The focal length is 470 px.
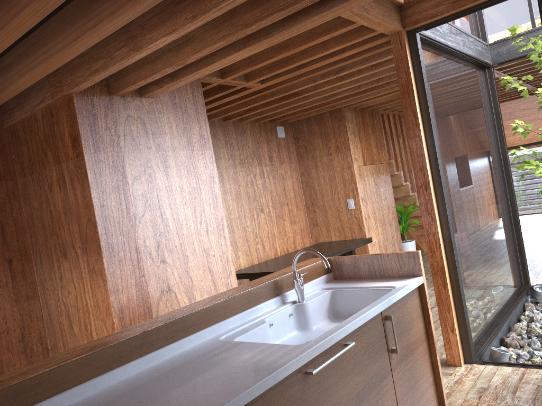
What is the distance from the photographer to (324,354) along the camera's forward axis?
172 centimetres

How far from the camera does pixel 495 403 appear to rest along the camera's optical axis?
2.60 metres

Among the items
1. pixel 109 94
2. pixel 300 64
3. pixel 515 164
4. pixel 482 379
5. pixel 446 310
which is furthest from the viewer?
pixel 515 164

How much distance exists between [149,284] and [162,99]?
1.18 meters

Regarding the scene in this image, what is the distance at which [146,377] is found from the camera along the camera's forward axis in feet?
5.35

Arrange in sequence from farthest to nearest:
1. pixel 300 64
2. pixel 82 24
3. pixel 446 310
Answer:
pixel 300 64, pixel 446 310, pixel 82 24

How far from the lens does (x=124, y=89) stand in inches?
105

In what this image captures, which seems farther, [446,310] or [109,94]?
[446,310]

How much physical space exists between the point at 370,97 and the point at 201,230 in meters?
3.08

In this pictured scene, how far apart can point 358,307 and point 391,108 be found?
4.72 meters

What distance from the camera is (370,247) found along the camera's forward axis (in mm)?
5853

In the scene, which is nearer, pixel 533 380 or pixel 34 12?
pixel 34 12

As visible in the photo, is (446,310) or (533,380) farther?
(446,310)

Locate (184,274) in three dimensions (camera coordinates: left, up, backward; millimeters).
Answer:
(600, -440, -2989)

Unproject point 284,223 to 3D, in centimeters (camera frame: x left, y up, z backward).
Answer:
(-7, -23, -591)

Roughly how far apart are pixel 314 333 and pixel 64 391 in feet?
3.89

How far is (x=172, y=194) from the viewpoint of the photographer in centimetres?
300

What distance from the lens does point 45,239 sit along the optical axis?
116 inches

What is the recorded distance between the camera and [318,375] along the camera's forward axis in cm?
168

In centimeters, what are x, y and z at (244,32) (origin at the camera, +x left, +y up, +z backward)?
(16, 78, -212)

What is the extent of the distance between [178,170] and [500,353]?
251 cm

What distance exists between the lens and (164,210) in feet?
9.62

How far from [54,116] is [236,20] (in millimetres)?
1281
